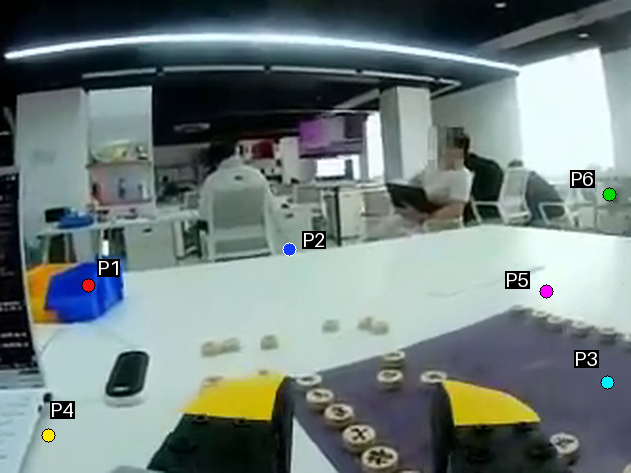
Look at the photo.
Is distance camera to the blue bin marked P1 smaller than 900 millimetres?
Yes.
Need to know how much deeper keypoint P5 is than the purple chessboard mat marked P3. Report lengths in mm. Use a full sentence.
Along the depth axis, keypoint P5 lies beyond the purple chessboard mat marked P3 by 314 millimetres.
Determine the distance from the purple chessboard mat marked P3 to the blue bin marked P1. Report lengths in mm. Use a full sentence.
The real-world distance between the purple chessboard mat marked P3 and the blue bin marked P1 is approximately 793 millimetres.
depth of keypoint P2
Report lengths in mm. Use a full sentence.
Keypoint P2 has a depth from the camera of 3316 millimetres.
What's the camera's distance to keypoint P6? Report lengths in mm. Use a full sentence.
The z-distance from the camera to keypoint P6 is 3950 millimetres.
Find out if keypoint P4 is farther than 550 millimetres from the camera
No.
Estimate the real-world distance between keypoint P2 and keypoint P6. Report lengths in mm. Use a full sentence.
The distance of keypoint P2 from keypoint P6 is about 3887 millimetres.
